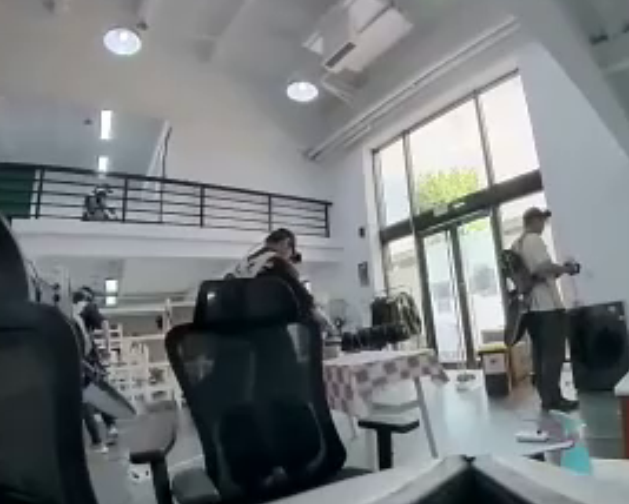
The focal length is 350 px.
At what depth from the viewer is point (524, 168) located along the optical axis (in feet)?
14.132

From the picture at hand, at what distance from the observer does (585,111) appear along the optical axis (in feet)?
10.955

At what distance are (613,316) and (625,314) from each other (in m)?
0.120

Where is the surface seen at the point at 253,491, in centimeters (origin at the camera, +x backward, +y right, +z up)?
(-103.0, -23.9, -72.6)

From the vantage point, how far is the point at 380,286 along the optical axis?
6329mm

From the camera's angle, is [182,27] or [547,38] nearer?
[547,38]

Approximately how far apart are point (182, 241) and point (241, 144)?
217.2cm

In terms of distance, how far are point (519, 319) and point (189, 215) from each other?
5.349 metres

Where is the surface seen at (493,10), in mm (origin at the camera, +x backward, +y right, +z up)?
(-4092, 2185, 3503)

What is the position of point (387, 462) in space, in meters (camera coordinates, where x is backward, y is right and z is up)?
(-1.012, 0.190, -0.669)

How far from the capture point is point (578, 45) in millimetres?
1498

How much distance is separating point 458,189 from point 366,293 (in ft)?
8.255

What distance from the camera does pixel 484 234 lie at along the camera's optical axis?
4828 millimetres

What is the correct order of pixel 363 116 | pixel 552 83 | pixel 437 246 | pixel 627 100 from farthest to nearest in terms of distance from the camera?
pixel 363 116, pixel 437 246, pixel 552 83, pixel 627 100

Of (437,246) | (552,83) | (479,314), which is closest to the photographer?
(552,83)

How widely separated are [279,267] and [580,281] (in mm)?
3394

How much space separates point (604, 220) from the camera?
10.228 feet

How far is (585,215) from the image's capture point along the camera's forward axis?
3317 mm

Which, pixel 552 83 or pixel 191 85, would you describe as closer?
pixel 552 83

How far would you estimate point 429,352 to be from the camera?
6.652 ft

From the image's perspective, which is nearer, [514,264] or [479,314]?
[514,264]

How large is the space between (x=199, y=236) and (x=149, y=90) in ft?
8.972

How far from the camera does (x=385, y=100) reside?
5788 millimetres
